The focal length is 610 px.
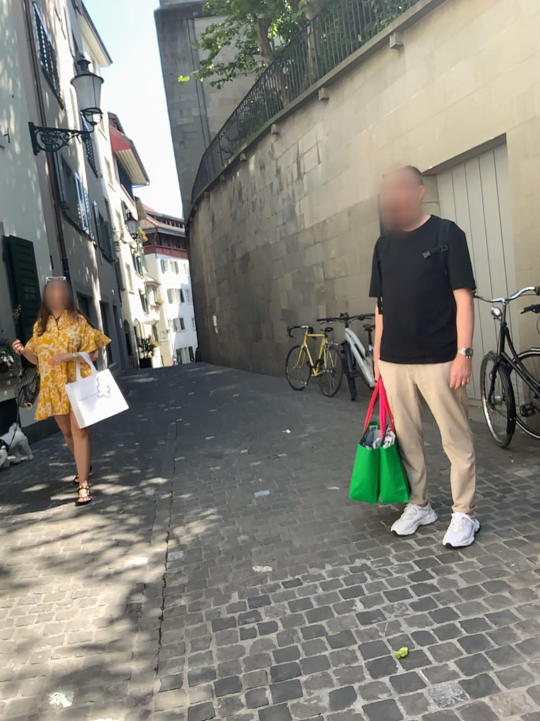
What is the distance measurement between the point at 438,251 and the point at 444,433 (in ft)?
2.93

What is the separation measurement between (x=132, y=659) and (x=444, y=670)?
3.89 ft

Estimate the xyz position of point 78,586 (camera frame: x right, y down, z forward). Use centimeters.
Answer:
(-97, 115, 306)

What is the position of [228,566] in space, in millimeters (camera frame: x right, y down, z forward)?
(-221, 1061, 3094)

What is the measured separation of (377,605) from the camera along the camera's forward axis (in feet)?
8.13

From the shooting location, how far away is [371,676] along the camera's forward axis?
2.05 meters

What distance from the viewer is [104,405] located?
4.87 meters

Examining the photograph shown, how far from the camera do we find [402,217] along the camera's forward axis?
299 cm

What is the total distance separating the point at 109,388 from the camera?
4969 millimetres

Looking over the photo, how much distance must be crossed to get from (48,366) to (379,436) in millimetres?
2716

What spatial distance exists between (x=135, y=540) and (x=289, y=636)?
155 cm

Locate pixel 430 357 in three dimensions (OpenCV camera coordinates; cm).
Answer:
(78, 0, 296)

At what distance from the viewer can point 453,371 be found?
294cm

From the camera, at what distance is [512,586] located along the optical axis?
8.16ft

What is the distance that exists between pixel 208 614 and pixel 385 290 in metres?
1.74

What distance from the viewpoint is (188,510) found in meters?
4.13

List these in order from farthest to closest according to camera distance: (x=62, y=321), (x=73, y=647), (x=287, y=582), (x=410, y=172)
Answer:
(x=62, y=321), (x=410, y=172), (x=287, y=582), (x=73, y=647)

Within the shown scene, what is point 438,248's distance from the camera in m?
2.88

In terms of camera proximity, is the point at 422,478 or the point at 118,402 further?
the point at 118,402

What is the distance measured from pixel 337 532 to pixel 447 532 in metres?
0.61

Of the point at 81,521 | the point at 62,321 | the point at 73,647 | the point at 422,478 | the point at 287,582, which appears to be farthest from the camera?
the point at 62,321

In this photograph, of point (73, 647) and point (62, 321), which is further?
point (62, 321)
